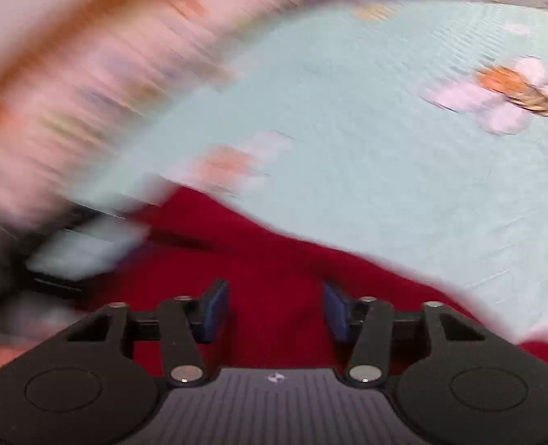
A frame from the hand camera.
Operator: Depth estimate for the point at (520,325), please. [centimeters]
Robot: 10.3 cm.
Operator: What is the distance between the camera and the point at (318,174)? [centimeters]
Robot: 23.5 cm.
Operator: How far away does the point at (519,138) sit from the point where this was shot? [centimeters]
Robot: 16.6 cm.
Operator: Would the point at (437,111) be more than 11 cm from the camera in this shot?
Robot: Yes.
